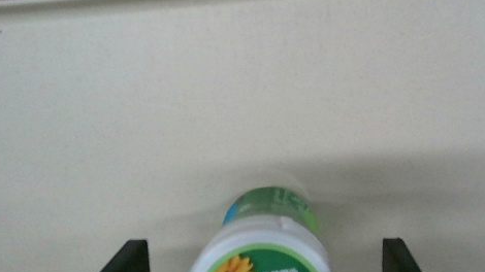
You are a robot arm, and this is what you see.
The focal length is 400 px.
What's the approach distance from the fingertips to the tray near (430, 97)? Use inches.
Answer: 3.0 in ahead.
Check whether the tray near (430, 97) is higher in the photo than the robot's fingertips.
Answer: Yes.
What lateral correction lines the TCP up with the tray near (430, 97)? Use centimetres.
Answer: 8.7 cm to the right, more or less.
